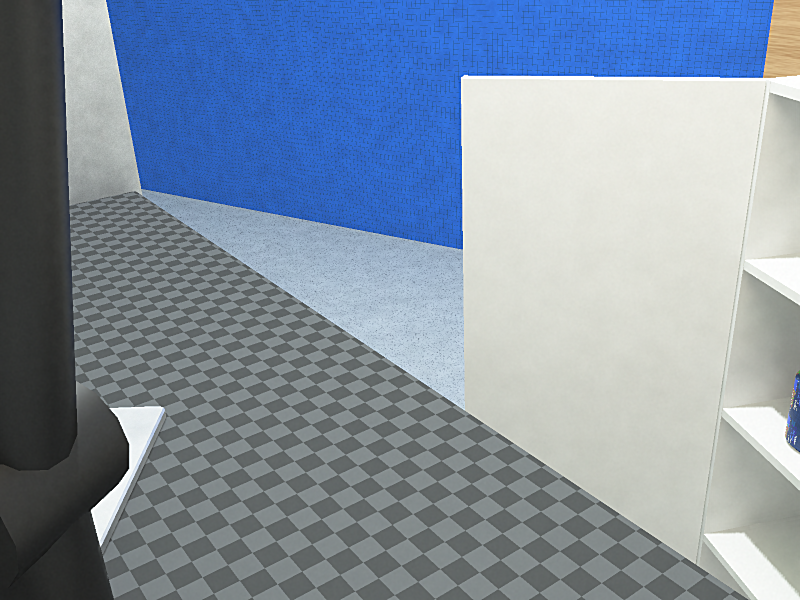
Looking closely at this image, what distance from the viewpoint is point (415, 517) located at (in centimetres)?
68.3

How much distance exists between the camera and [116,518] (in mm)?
689

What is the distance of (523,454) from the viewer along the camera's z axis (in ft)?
2.477

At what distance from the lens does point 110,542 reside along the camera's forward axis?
0.672m

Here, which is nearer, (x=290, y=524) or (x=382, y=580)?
(x=382, y=580)

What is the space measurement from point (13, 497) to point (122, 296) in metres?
0.748

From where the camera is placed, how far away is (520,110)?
102.1cm

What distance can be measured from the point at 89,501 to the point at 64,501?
2.4 centimetres

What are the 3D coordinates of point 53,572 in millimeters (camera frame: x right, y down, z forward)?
(-189, 149, 446)

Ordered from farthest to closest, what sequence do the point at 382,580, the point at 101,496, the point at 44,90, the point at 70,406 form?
the point at 382,580 → the point at 101,496 → the point at 70,406 → the point at 44,90

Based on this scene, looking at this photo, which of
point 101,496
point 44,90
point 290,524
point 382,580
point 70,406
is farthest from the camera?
point 290,524

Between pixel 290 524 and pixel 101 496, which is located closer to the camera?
pixel 101 496

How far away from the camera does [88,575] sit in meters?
0.465

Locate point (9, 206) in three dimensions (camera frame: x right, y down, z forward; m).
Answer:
(-0.163, -0.039, 0.340)

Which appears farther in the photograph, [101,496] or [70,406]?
[101,496]

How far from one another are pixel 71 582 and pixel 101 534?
8.62 inches

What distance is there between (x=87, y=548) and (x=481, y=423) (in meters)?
0.427

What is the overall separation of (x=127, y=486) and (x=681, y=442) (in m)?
0.775

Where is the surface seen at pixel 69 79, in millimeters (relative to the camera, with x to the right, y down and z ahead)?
(-576, -384, 1423)

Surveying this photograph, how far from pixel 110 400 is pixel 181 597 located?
12.56 inches

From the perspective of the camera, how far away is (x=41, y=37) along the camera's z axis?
1.049ft

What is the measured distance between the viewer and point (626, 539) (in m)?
0.649

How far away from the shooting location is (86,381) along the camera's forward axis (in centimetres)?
91.2
